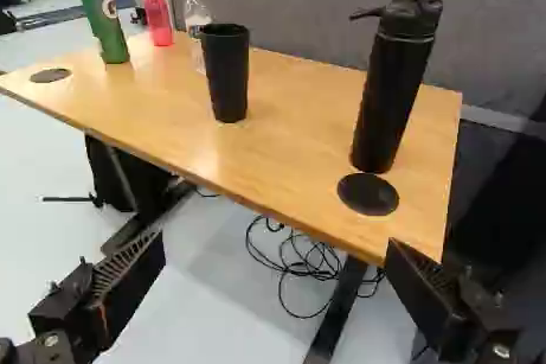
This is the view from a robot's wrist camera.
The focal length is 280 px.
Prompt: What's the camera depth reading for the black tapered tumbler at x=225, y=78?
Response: It's about 20.4 inches away.

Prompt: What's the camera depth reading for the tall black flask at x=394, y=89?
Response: It's about 15.0 inches away.

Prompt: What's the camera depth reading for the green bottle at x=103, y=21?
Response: It's about 28.2 inches away.

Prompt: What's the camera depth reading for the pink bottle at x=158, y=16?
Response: It's about 34.0 inches away.

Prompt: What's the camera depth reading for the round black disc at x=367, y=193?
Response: It's about 17.0 inches away.

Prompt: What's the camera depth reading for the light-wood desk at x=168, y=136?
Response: It's about 21.2 inches away.

